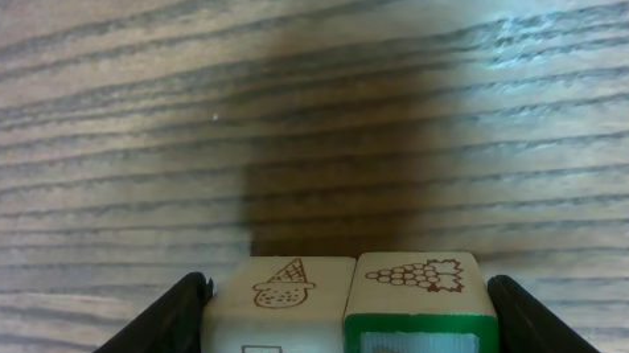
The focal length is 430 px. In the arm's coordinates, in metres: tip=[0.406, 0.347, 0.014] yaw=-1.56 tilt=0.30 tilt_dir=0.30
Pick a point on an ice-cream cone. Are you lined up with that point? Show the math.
Ice-cream cone: pixel (282, 286)
Going straight down, the gripper lands at: (361, 298)
Offset right in the picture ~ -0.019 m
Offset up in the picture ~ 0.001 m
Picture right, in the arm's axes = (cos(yaw), sin(yaw)) = (cos(-1.56), sin(-1.56)) = (0.011, -1.000)
Picture up, in the arm's axes = (-sin(yaw), cos(yaw)) = (1.000, 0.011)
Move = offset right * picture right + offset up * picture up = -0.019 * (0.011, -1.000) + 0.001 * (1.000, 0.011) = (0.001, 0.019) m
New position = tip + move = (0.406, 0.347) + (0.001, 0.019) = (0.407, 0.366) m
Length of the move = sqrt(0.001**2 + 0.019**2) = 0.019 m
Lined up (within 0.02 m)? 0.019 < 0.02, so yes
